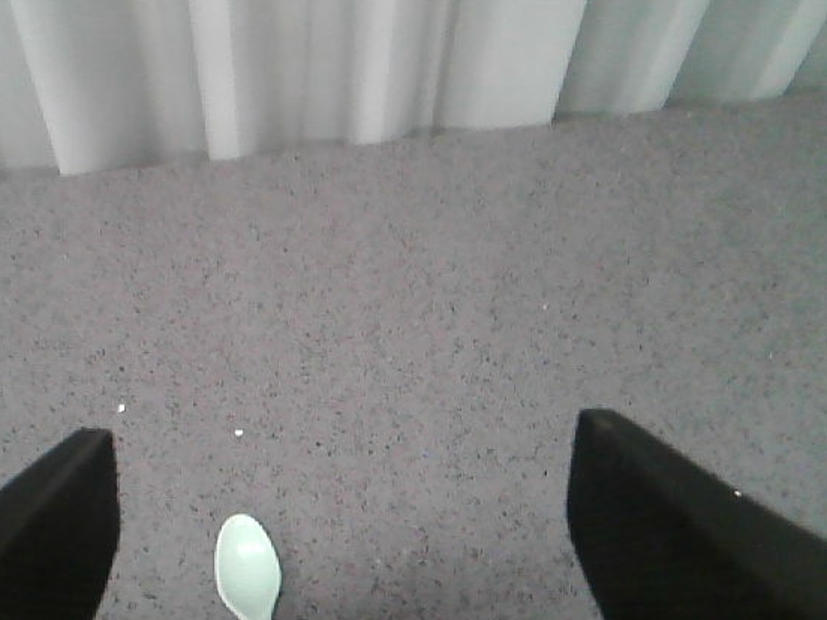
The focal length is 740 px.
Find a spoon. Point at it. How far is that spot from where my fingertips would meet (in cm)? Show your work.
Where the fingertips would meet: pixel (342, 468), depth ≈ 12.0 cm
Spoon: pixel (244, 560), depth ≈ 39.5 cm
Ahead = object depth - fingertip depth = 39.5 - 12.0 = 27.5 cm
Right of the fingertips ≈ -5.1 cm
Down from the fingertips ≈ 11.7 cm
Total distance = √(ahead² + right² + down²) = √(27.5² + (-5.1)² + 11.7²) = 30.3 cm
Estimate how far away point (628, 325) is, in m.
0.520
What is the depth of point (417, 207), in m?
0.597
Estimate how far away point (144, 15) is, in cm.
59.1
